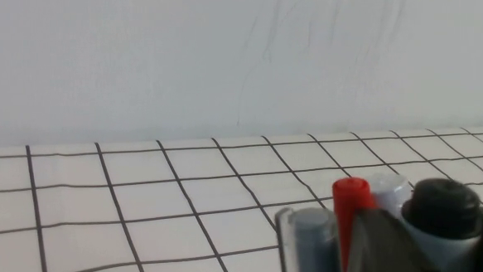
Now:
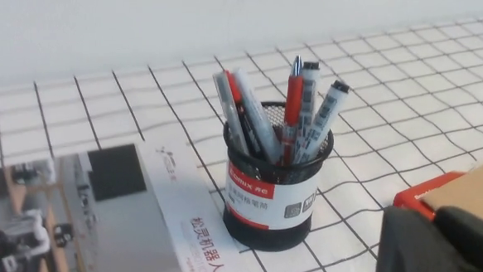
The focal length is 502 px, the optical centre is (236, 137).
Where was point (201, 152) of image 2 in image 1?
out of view
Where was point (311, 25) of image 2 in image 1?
[364, 108]
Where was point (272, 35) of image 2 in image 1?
[304, 116]
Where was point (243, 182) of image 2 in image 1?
out of view
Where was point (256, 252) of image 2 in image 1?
out of view
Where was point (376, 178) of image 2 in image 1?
out of view
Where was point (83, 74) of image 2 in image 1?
out of view
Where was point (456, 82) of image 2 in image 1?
out of view
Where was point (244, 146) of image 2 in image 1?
out of view
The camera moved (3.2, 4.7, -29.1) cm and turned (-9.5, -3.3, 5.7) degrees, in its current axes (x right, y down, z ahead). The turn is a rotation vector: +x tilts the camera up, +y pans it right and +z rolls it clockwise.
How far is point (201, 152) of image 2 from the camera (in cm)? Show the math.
Match in image 1: out of view, so can't triangulate
Depth by eye ~ 55.4 cm
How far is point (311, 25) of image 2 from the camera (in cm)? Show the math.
Match in image 1: (364, 108)
Lens distortion: small
With the camera's turn undone = (364, 108) rotated by (9.5, 3.3, -5.7) degrees = (391, 7)
Shift in x = 391 - 311 = 80 px
Pixels from centre = 391 - 236 = 155 px
Depth = (focal length * move right - pixels from centre * move ahead) / shift = (502 * 3.2 - 155 * (-29.1)) / 80 = (1606.4 - (-4510.5)) / 80 = 6116.9 / 80 = 76.5 cm
